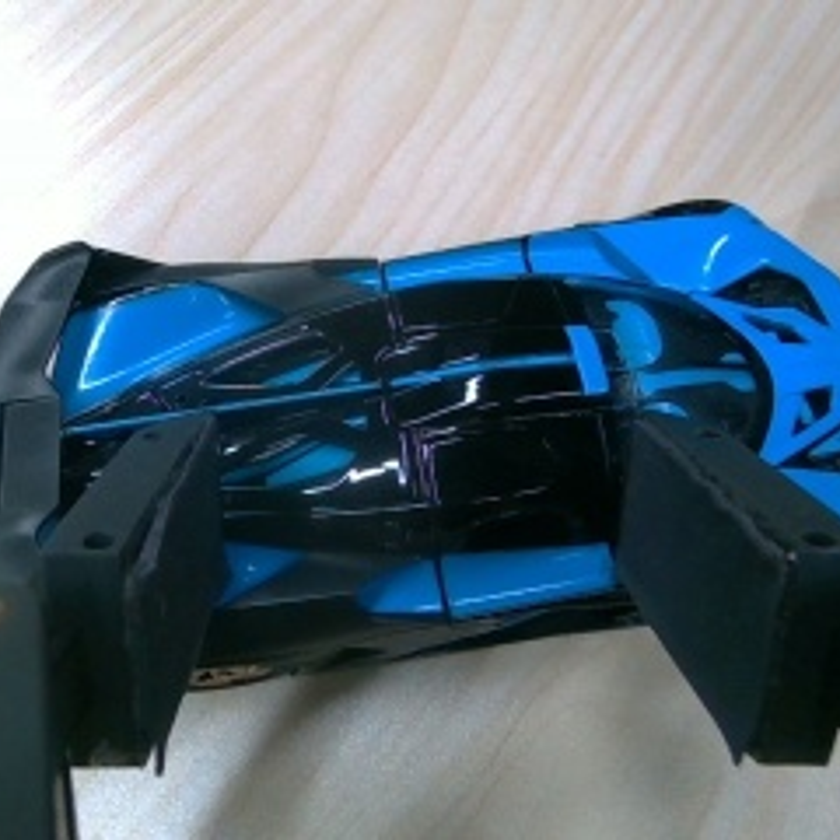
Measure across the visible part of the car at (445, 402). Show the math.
Physical size: about 6.4 cm
Edges: (435, 252), (464, 650)
Size in the image = sqrt((464 - 435)^2 + (650 - 252)^2) = 399 px
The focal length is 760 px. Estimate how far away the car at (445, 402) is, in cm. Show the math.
Distance = focal length * physical size / size in the image = 760 * 6.4 / 399 = 12.2 cm
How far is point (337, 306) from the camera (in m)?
0.120
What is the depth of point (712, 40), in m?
0.193
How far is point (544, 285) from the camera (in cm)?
12.5
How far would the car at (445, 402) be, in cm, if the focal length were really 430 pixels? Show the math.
Distance = focal length * physical size / size in the image = 430 * 6.4 / 399 = 6.9 cm
